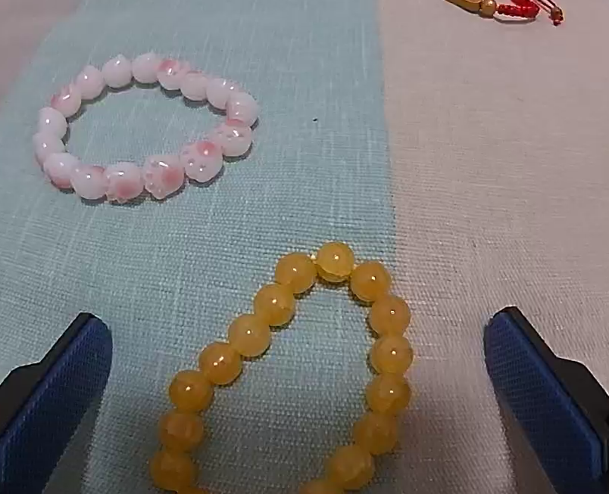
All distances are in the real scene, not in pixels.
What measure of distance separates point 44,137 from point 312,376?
111 mm

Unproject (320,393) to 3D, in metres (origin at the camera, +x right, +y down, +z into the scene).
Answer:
(0.004, 0.034, 0.104)

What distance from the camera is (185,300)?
0.115 meters

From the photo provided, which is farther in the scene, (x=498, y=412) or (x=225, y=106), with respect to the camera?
(x=225, y=106)

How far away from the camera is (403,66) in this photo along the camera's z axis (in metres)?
0.160

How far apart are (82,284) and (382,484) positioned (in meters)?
0.090

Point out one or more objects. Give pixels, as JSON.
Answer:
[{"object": "pink-white bead bracelet", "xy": [146, 127]}, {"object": "yellow bead bracelet", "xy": [288, 396]}]

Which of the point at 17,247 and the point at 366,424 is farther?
the point at 17,247

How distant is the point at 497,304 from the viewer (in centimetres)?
11.5

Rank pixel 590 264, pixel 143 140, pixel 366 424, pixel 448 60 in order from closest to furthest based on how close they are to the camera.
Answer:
pixel 366 424 < pixel 590 264 < pixel 143 140 < pixel 448 60

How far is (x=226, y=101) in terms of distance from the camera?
0.472 feet

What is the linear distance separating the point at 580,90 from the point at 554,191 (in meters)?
0.061

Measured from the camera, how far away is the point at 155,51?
16.5cm

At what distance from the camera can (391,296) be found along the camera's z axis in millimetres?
111

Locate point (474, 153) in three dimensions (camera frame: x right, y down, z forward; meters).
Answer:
(0.054, -0.029, 0.139)

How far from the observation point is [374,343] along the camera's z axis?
0.107 metres

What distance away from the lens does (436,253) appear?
0.400 ft

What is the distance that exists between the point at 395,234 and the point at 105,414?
0.288 ft
